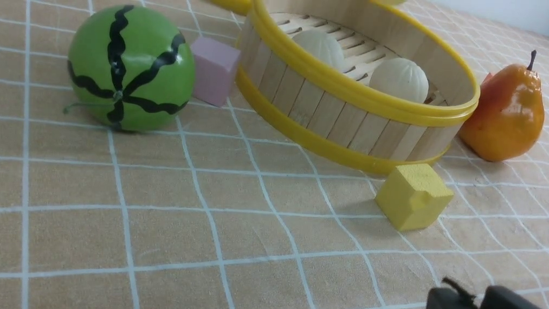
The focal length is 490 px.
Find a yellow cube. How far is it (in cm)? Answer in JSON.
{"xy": [413, 198], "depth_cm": 34.4}
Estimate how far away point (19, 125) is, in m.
0.301
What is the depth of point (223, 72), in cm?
37.4
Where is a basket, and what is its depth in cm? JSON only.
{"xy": [372, 130], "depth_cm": 37.2}
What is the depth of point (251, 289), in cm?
27.7
